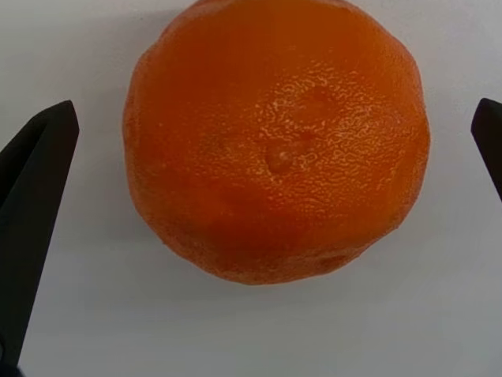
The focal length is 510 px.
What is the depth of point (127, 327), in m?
0.182
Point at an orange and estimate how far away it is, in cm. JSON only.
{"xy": [276, 125], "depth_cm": 9.5}
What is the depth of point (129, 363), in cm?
18.5
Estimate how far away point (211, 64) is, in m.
0.097
